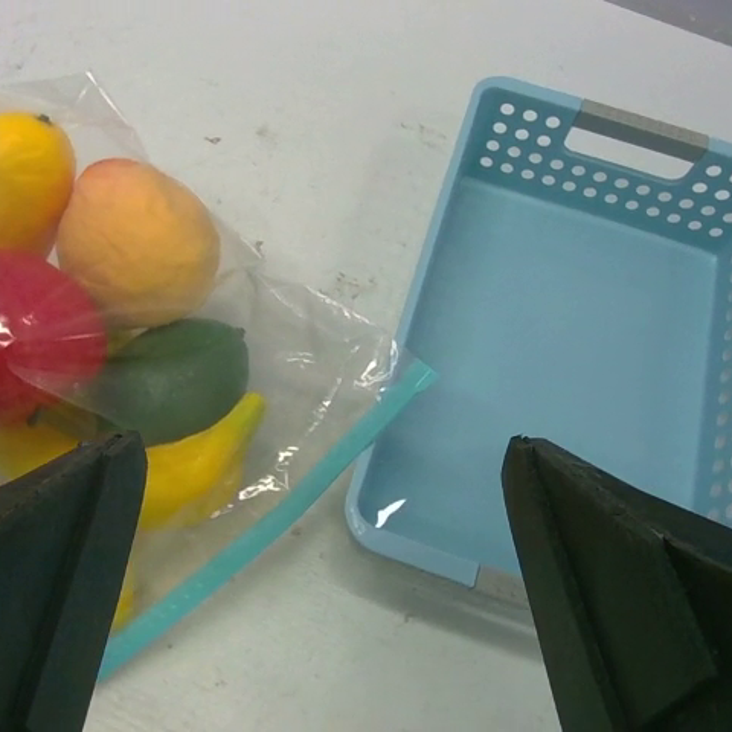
Q: How far is the red apple @ (0, 324) in front of your fingers, counting only the direction they point?
A: Estimated 9.9 cm.
Q: Robot, how far are your fingertips from the blue basket @ (607, 311)?
A: Estimated at 34.8 cm.
Q: So is the red apple @ (0, 324) left of the fingers, or right of them?
A: From what I can see, left.
